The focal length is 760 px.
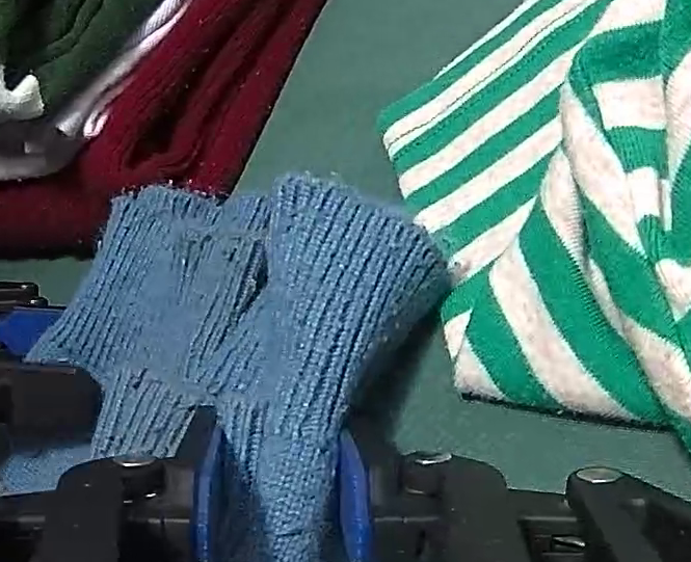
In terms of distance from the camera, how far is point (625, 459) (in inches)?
4.95

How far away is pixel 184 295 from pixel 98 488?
12.3cm

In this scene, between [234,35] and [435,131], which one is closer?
[435,131]

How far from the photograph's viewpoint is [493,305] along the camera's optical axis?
14.8 centimetres

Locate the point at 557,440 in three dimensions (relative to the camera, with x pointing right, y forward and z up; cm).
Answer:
(3.9, 13.7, -3.0)

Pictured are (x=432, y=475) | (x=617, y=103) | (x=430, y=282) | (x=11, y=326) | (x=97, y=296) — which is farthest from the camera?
(x=11, y=326)

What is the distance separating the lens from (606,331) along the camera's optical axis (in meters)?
0.127

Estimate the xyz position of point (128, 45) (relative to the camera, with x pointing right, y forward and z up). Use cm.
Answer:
(-7.9, 26.5, 8.6)

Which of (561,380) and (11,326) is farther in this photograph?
(11,326)

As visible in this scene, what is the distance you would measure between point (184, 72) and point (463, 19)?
102mm

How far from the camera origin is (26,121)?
9.91 inches

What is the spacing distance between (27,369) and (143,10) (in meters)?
0.140

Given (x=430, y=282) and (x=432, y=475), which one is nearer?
(x=432, y=475)

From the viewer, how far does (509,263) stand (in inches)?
5.86

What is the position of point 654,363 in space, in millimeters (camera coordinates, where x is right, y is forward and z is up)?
(46, 109, -13)

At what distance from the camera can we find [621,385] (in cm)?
12.3

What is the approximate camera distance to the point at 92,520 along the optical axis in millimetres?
77

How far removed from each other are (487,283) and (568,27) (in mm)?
79

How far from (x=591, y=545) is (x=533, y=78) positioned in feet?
0.447

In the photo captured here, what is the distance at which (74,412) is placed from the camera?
8.12 inches

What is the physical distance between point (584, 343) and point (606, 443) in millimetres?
19

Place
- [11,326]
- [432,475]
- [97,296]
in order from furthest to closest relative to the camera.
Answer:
1. [11,326]
2. [97,296]
3. [432,475]

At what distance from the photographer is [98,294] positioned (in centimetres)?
22.6
